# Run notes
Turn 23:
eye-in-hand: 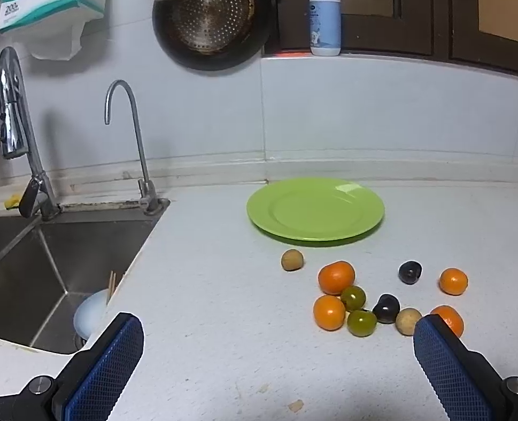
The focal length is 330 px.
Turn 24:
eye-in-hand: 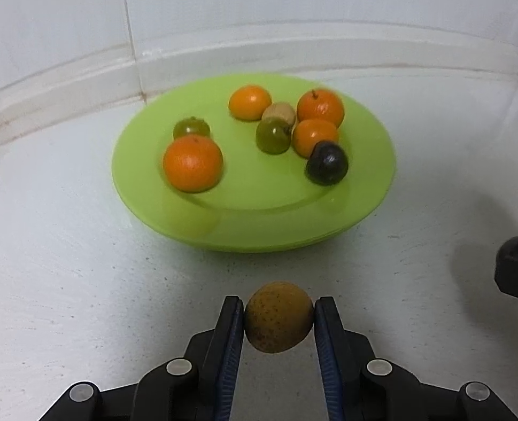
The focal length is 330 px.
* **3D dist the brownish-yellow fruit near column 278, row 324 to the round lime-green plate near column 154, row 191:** 5.5 in
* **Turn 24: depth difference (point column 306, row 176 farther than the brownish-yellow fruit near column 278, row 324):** 4.7 in
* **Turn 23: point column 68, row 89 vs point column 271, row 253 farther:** point column 68, row 89
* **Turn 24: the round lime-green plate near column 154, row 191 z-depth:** 8.4 in
